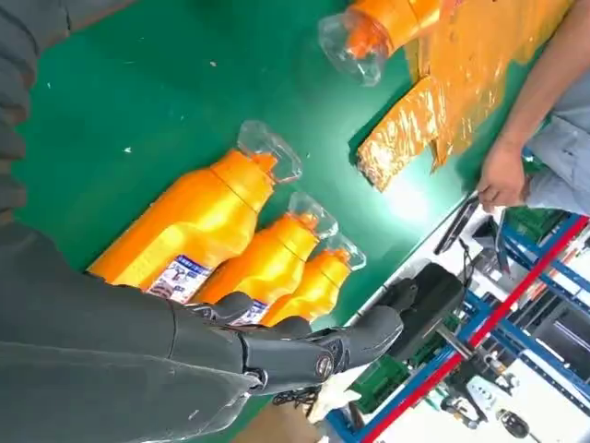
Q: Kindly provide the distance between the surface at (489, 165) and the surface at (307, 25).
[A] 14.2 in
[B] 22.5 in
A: B
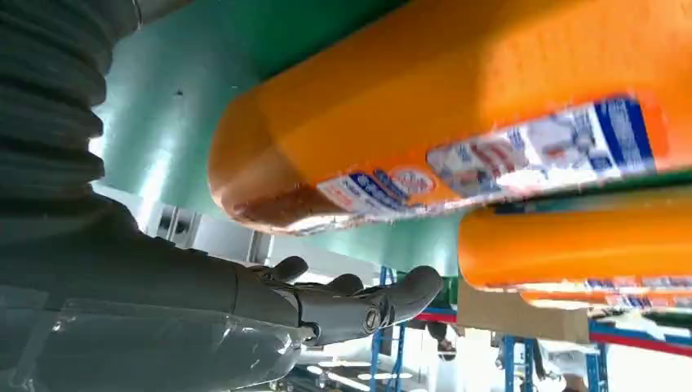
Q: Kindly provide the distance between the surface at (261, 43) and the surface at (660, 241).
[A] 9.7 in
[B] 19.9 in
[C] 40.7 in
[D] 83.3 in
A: A
